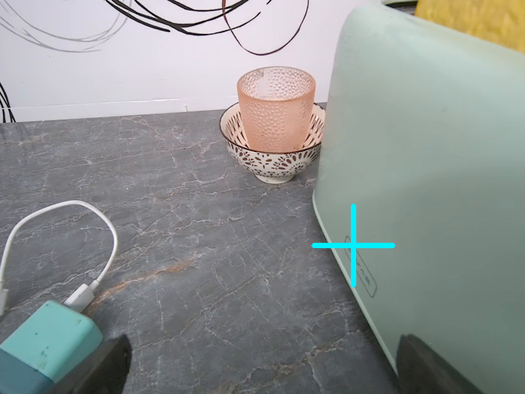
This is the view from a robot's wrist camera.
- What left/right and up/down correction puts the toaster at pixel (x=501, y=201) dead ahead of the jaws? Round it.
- Right: 8 centimetres; up: 4 centimetres.
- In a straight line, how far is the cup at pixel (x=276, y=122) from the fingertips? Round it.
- 19 centimetres.
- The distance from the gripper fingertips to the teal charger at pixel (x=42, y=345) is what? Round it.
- 15 centimetres.
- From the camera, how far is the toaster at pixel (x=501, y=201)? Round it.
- 9 centimetres.
